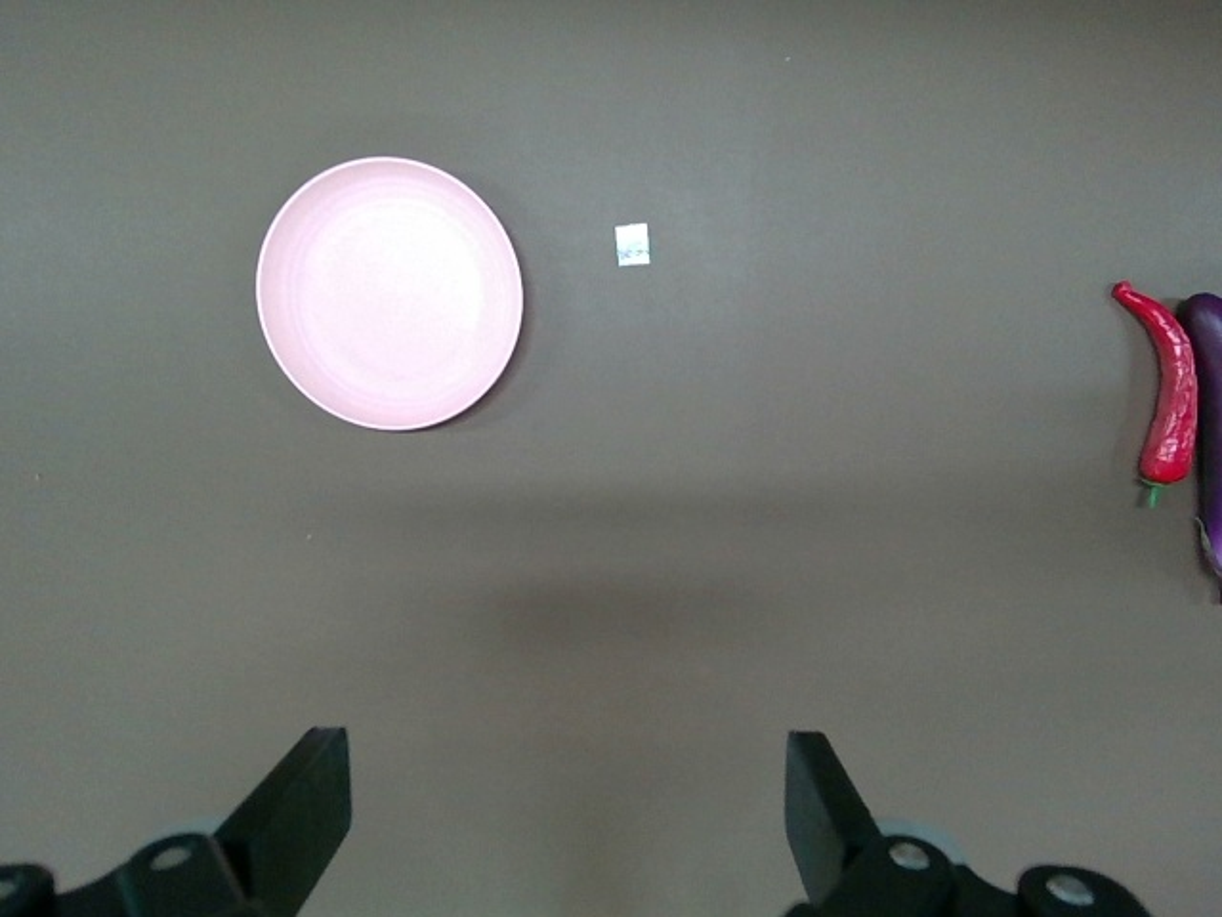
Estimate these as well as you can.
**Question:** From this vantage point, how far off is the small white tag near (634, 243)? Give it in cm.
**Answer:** 56.1 centimeters.

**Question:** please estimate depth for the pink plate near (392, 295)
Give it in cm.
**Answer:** 56.7 centimeters.

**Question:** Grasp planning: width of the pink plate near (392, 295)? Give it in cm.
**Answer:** 20.1 centimeters.

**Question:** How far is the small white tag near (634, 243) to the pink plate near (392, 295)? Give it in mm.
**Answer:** 190 millimeters.

